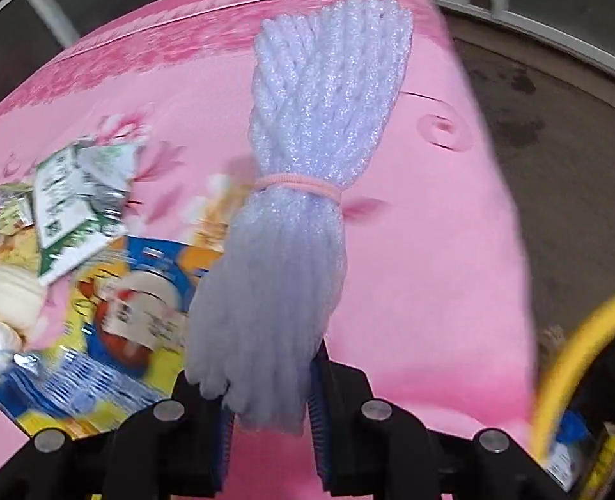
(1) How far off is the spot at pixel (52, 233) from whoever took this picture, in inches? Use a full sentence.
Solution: The distance between the lens and the spot at pixel (52, 233) is 10.9 in.
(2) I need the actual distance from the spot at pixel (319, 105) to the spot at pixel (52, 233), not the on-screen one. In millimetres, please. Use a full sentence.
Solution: The spot at pixel (52, 233) lies at a distance from the spot at pixel (319, 105) of about 270 mm.
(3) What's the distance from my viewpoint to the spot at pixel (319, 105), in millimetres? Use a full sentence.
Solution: The spot at pixel (319, 105) appears at a camera distance of 115 mm.
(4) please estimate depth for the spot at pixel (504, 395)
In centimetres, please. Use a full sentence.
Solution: From the viewpoint of this photo, the spot at pixel (504, 395) is 18.0 cm away.
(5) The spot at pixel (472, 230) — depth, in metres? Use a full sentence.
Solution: The z-distance from the camera to the spot at pixel (472, 230) is 0.235 m.
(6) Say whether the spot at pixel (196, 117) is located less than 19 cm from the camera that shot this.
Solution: No.
